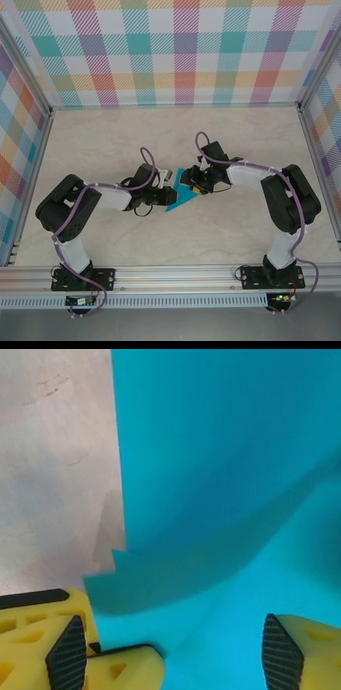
how far ahead of the gripper tips is the paper at pixel (296,440) along its axis
[meters]
Roughly 0.018 metres
pointing line of jaws within 0.03 metres of the paper at pixel (296,440)
No
